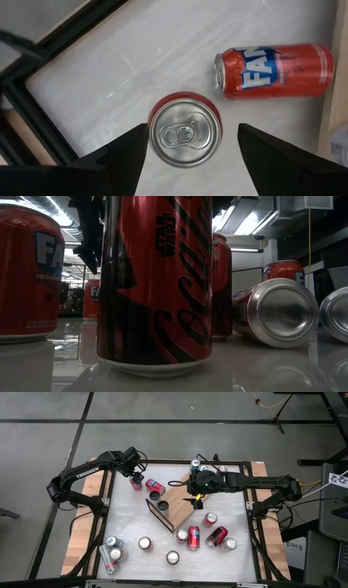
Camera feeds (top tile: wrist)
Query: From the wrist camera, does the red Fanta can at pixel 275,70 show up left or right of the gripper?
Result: The red Fanta can at pixel 275,70? right.
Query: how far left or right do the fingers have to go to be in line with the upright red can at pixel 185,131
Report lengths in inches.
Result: 0.1 inches left, approximately.
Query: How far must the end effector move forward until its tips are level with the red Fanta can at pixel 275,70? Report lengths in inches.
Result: Close to 3.6 inches.
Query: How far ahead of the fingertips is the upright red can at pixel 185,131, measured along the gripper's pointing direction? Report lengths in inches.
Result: Around 0.9 inches to go.
